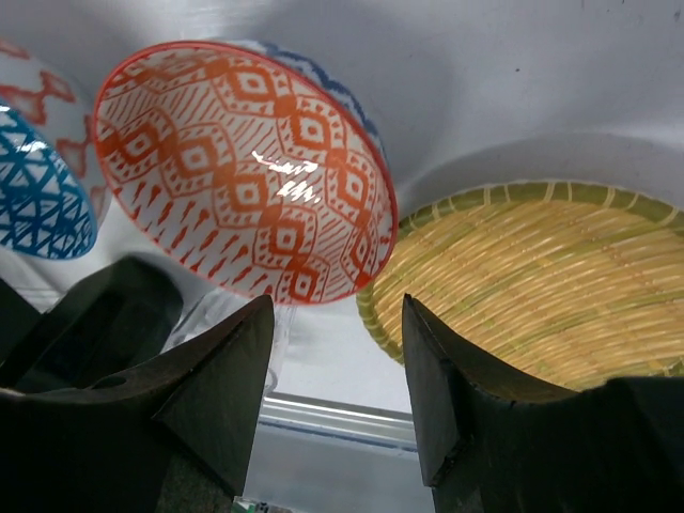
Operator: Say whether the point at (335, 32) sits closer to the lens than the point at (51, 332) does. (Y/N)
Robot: Y
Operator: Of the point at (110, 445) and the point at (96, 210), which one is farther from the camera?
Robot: point at (96, 210)
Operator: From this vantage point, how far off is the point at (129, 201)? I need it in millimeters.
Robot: 173
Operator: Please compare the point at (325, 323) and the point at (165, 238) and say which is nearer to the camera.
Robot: point at (165, 238)
